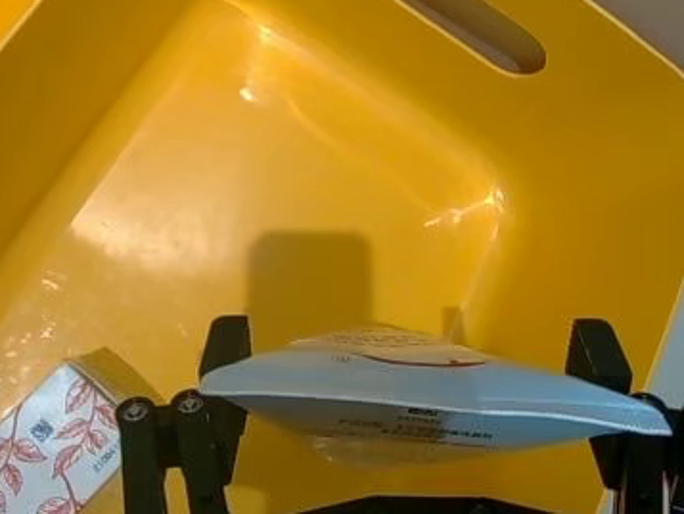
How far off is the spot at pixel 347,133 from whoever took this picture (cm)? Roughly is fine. approximately 34 cm
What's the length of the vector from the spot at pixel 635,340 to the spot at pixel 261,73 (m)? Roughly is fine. approximately 0.19 m
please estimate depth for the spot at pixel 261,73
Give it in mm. approximately 331 mm
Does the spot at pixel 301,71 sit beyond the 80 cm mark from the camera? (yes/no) no
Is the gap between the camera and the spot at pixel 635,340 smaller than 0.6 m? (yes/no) yes
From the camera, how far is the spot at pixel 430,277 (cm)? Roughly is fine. approximately 34 cm
